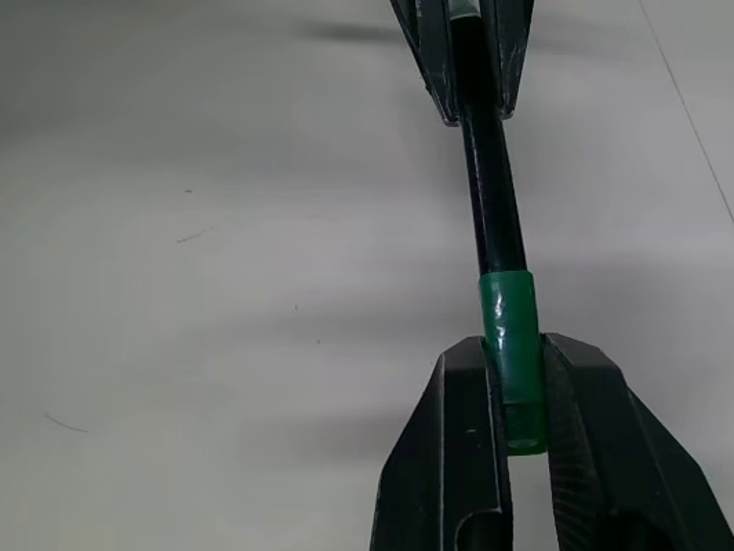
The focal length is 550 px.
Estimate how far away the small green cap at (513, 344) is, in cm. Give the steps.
Actual span ~ 3.3 cm
Endpoints: (504, 271), (528, 454)
Apparent span = sqrt((528 - 504)**2 + (454 - 271)**2) = 185 px
Distance = focal length * actual span / apparent span = 550 * 3.3 / 185 = 9.8 cm
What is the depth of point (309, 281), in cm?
19.9
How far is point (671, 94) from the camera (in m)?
0.317
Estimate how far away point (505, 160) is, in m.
0.113
